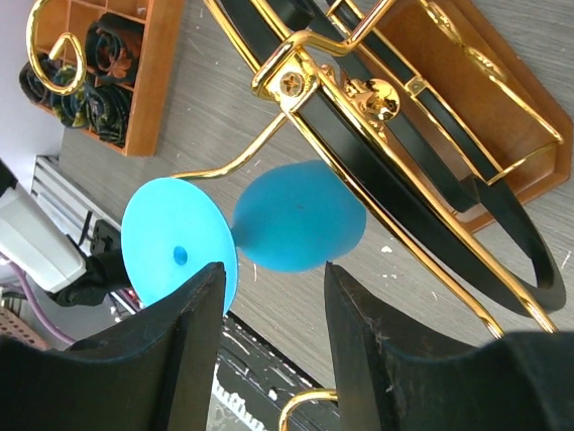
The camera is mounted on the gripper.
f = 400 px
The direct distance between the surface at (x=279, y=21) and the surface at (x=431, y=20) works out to 28.3 centimetres.
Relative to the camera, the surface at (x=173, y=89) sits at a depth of 54.0 centimetres.
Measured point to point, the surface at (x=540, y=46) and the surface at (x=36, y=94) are 66.0 centimetres apart.
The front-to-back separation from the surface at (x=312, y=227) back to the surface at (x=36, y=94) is 35.1 centimetres.
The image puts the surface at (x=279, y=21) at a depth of 12.3 centimetres.
